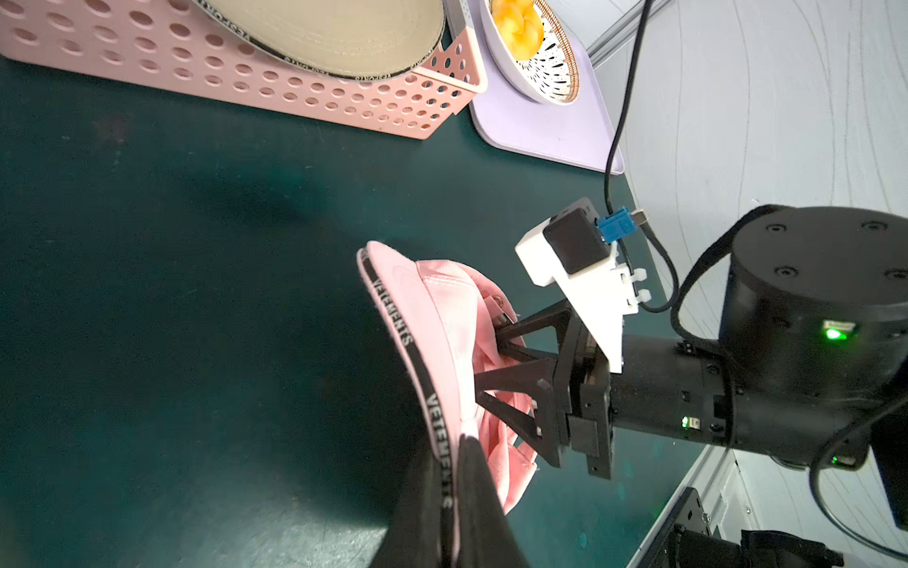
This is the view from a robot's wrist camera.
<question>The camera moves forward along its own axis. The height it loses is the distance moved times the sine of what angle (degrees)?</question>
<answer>50</answer>
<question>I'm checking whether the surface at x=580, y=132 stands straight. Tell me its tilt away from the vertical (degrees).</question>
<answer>89</answer>
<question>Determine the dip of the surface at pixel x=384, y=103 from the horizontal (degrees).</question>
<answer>85</answer>
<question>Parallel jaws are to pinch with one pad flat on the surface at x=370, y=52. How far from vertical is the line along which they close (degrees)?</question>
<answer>8</answer>
